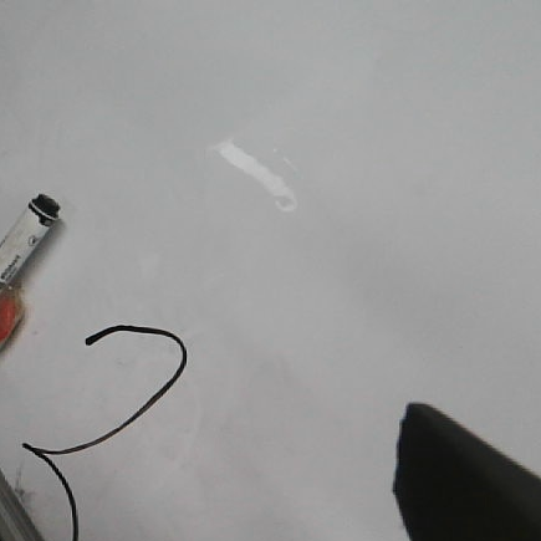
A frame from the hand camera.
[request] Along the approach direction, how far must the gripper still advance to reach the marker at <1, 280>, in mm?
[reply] 212
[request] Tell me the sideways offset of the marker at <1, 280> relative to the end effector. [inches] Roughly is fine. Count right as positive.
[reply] -4
